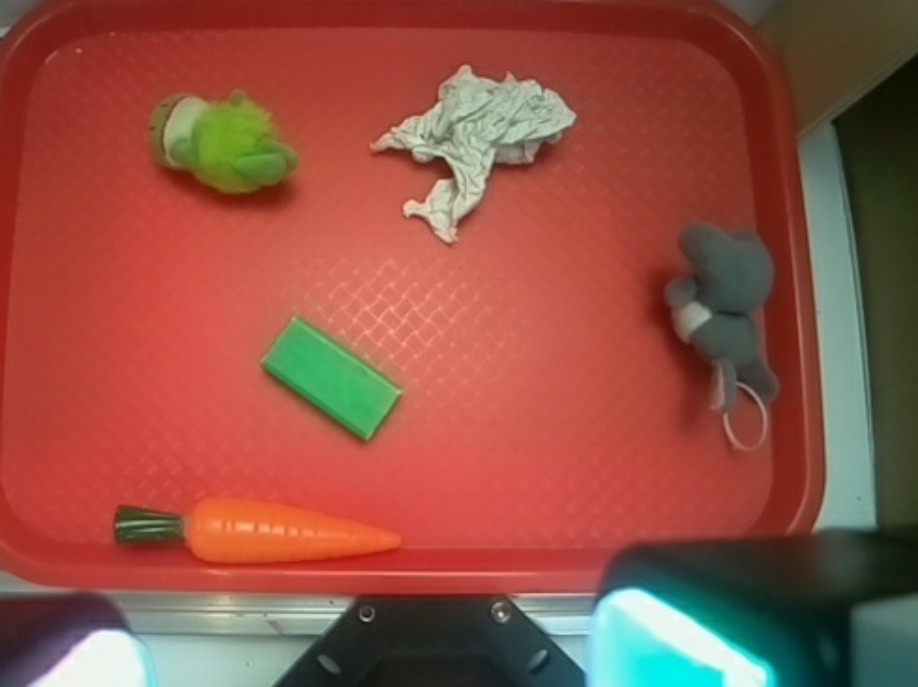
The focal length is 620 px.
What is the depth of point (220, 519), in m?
0.276
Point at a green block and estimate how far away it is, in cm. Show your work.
Position in the image: (334, 377)
Endpoints: (278, 340), (386, 417)
Size in the image = √((386 − 278)² + (417 − 340)²) = 133 px
Actual size ≈ 6.1 cm
Depth = focal length × actual size ÷ size in the image = 620 × 6.1 ÷ 133 = 28.4 cm
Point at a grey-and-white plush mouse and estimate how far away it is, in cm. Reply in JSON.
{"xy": [722, 311], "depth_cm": 26.9}
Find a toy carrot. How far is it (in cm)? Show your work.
Position in the image: (265, 530)
Endpoints: (115, 531), (384, 531)
Size in the image = 384 − 115 = 269 px
Actual size ≈ 12.4 cm
Depth = focal length × actual size ÷ size in the image = 620 × 12.4 ÷ 269 = 28.6 cm
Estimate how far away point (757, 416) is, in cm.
29.7
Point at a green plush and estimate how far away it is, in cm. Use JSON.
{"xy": [225, 143], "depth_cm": 27.1}
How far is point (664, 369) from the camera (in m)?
0.298
